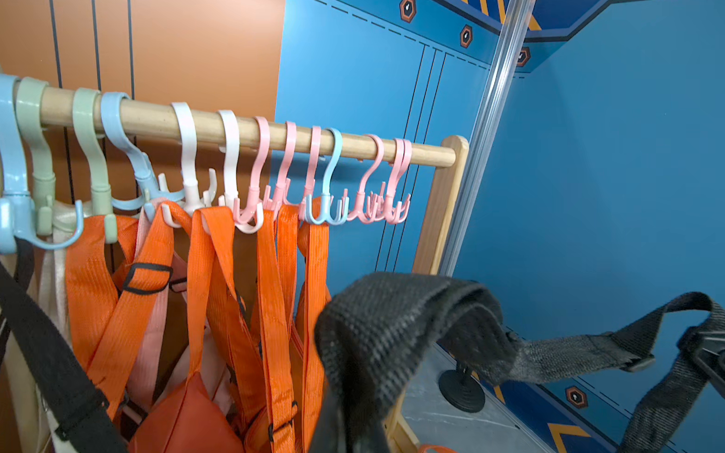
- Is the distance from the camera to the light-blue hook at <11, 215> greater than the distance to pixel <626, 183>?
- nope
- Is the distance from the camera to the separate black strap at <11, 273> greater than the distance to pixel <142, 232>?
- nope
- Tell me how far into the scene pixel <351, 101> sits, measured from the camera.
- Its depth is about 0.609 m.
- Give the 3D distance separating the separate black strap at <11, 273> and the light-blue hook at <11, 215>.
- roughly 0.044 m
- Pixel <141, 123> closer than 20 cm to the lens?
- nope
